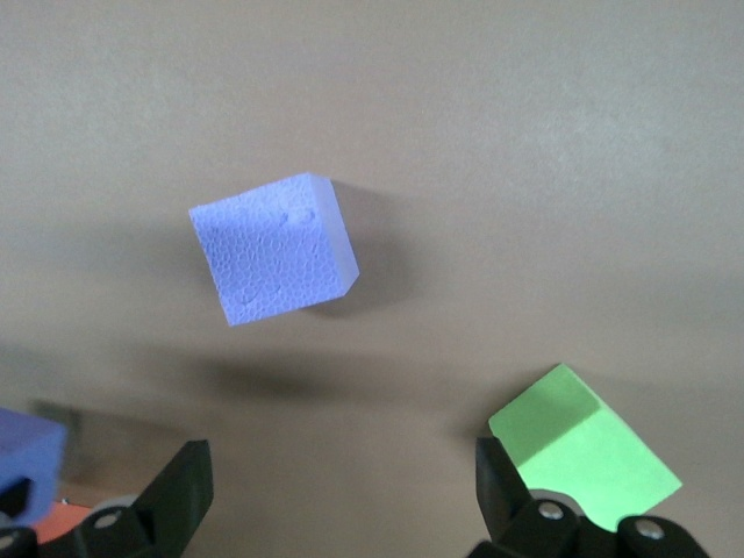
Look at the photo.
Seen from the wrist camera, is moving the green block at pixel column 581, row 455 toward the held purple block at pixel column 26, row 455 a move to the right or to the left? Answer: Left.
what vertical direction in the picture gets the gripper away from the green block at pixel column 581, row 455, down or up? Answer: Up.
